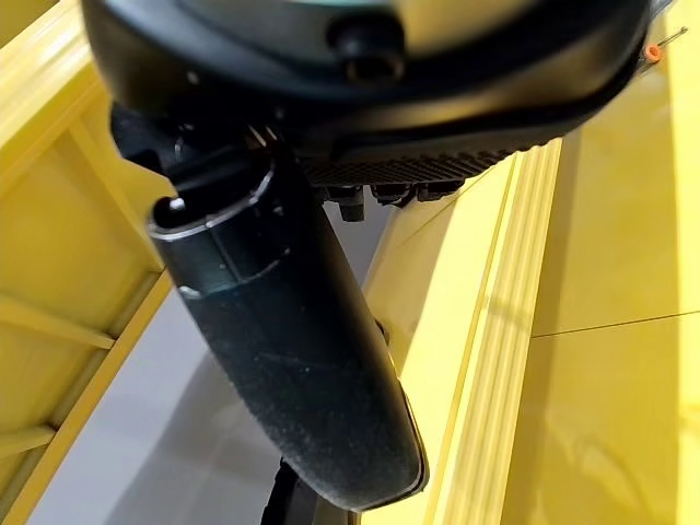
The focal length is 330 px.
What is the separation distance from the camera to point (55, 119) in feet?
0.756

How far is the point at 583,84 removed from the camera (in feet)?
0.175

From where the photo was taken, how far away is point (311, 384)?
67 mm

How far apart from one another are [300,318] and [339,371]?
0.050 ft

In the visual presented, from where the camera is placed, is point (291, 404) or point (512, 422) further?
point (512, 422)

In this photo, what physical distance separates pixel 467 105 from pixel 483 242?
0.899 ft

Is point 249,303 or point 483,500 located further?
point 483,500

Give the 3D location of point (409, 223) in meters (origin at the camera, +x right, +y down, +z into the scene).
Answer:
(0.107, -0.080, 0.571)

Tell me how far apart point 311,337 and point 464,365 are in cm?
21.9

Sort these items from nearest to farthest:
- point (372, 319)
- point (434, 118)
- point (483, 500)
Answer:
point (434, 118) → point (372, 319) → point (483, 500)

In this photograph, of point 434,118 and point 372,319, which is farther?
point 372,319

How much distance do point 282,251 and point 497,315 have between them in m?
0.246

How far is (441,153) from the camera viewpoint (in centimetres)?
6.6

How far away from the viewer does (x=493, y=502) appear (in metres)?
0.216

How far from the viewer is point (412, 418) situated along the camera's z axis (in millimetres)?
91

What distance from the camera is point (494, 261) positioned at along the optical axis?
284mm

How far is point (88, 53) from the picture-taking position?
9.46 inches

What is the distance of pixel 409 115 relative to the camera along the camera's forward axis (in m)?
0.055

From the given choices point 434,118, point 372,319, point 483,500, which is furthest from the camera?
point 483,500

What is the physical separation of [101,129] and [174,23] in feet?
0.958

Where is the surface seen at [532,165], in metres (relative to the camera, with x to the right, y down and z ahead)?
(0.182, -0.102, 0.326)

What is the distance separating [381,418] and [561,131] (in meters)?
0.069

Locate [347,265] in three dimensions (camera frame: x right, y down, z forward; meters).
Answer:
(0.000, -0.001, 0.070)
